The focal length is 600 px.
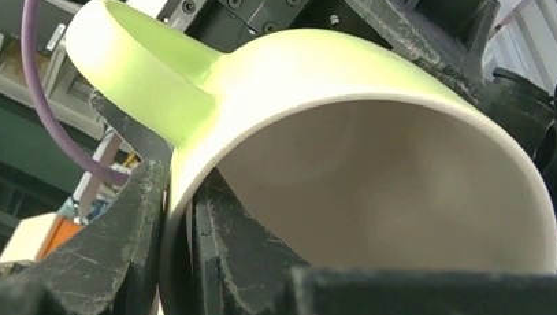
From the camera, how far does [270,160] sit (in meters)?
0.176

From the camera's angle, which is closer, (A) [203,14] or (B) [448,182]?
(B) [448,182]

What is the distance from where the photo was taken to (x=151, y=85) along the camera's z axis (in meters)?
0.122

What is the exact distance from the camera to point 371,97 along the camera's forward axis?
0.107 m

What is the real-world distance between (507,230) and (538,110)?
339 millimetres

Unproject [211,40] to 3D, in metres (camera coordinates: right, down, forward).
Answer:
(-0.029, -0.051, 0.254)

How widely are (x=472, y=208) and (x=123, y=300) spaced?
102 millimetres

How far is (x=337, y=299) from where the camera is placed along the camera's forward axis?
3.5 centimetres

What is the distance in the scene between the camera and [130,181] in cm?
12.4

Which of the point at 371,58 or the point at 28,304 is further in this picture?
the point at 371,58

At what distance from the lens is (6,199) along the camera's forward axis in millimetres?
3680

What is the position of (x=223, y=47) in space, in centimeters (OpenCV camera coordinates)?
(-2.4, -4.8, 25.4)

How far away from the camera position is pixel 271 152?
0.578 feet

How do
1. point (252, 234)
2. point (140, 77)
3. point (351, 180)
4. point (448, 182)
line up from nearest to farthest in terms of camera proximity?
1. point (252, 234)
2. point (140, 77)
3. point (448, 182)
4. point (351, 180)

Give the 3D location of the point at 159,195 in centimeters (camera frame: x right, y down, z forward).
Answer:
(-2.4, 0.8, 11.9)

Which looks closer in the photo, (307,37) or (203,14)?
(307,37)

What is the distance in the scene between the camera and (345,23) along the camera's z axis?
229 millimetres

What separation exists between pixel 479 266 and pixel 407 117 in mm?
40

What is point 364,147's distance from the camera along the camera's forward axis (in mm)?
172

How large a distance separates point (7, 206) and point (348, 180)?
3924mm

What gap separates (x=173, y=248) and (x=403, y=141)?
2.91 inches

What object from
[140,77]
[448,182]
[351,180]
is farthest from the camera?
[351,180]

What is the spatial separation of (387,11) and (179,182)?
0.267ft
